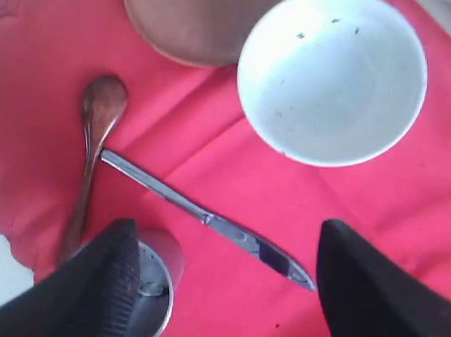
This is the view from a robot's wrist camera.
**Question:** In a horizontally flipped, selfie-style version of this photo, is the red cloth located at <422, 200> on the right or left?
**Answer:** left

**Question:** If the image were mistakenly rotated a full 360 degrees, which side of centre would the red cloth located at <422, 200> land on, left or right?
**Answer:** right

